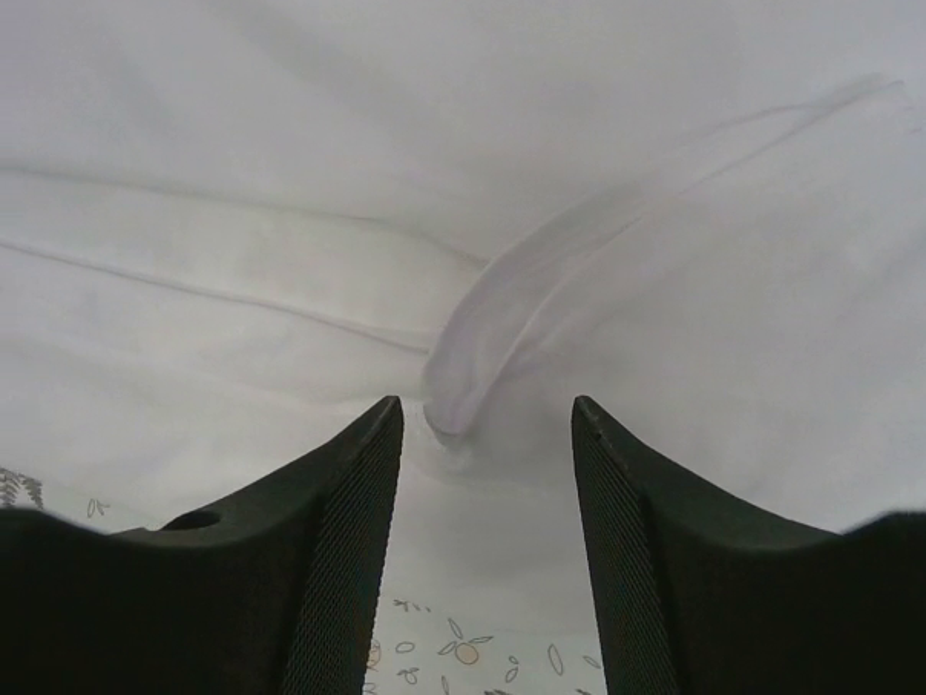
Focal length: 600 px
* **the white cloth seen at (270, 161) distance (gripper tips):** 12.5 cm
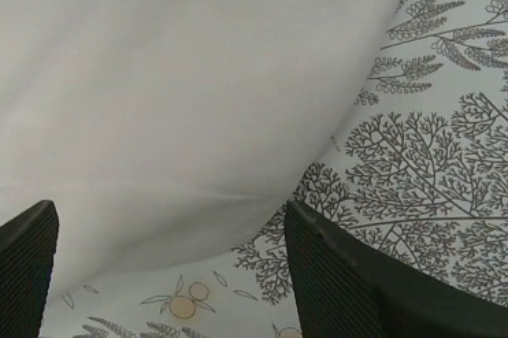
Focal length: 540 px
* **the white cloth seen at (117, 36) distance (gripper tips):** 9.7 cm
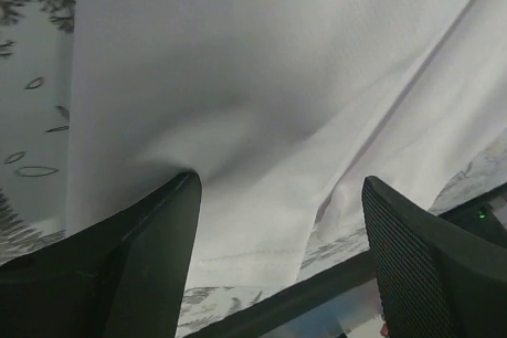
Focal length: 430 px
* **the white cloth seen at (297, 29) distance (gripper tips):** 5.4 cm
